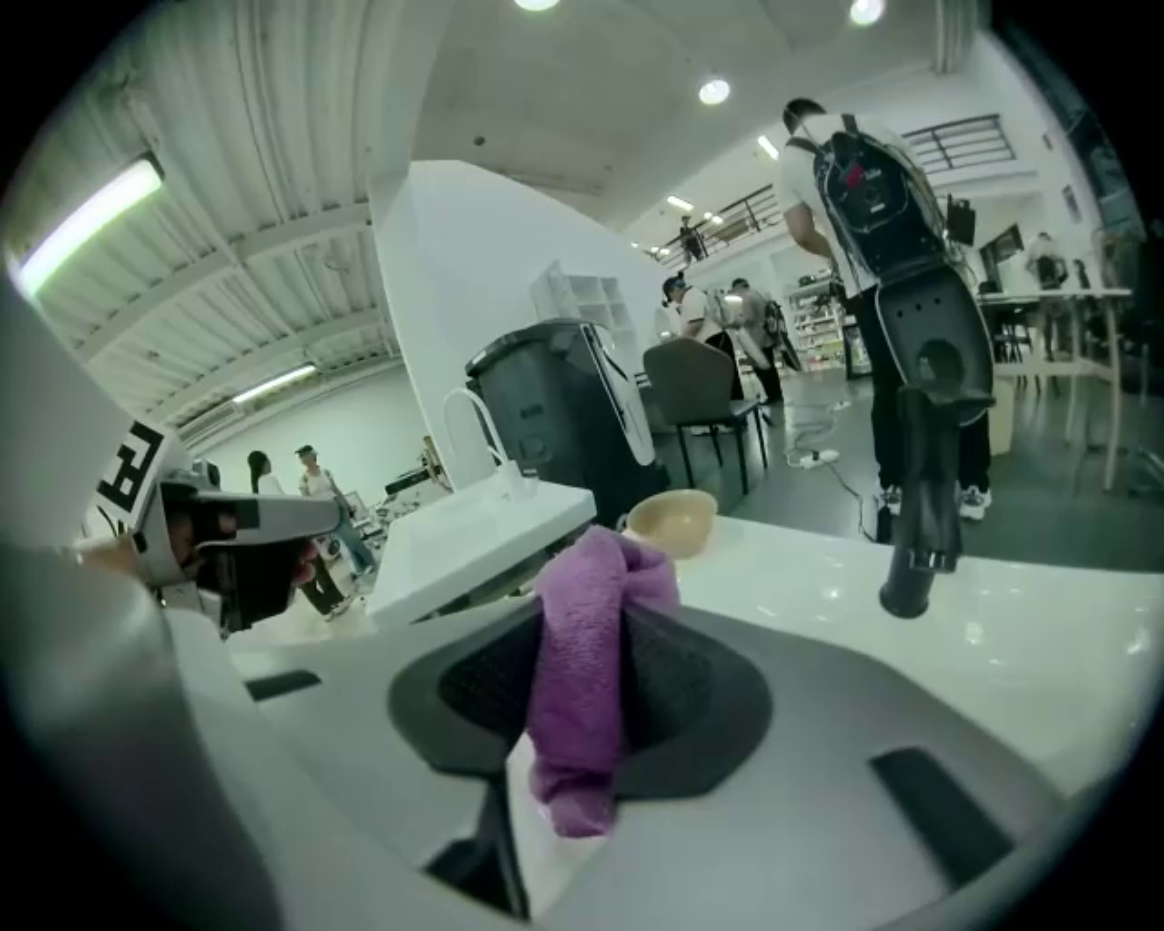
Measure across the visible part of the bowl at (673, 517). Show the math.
True size ≈ 9.7 cm
Opposite edges: (642, 500), (708, 536)
Apparent size = √((708 - 642)² + (536 - 500)²) = 75 px
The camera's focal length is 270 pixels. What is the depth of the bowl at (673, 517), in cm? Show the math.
Distance from the camera = focal length × true size / apparent size = 270 × 9.7 / 75 = 34.9 cm
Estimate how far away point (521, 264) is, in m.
2.01
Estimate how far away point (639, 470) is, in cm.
126.4
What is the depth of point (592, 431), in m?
1.10
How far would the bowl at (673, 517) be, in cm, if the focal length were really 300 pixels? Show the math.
Distance from the camera = focal length × true size / apparent size = 300 × 9.7 / 75 = 38.8 cm
